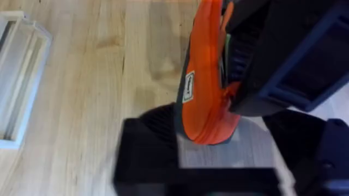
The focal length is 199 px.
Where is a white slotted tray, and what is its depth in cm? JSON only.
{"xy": [19, 81], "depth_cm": 30.0}
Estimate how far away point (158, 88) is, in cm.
30.2
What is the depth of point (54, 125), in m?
0.293
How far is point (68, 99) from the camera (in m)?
0.304
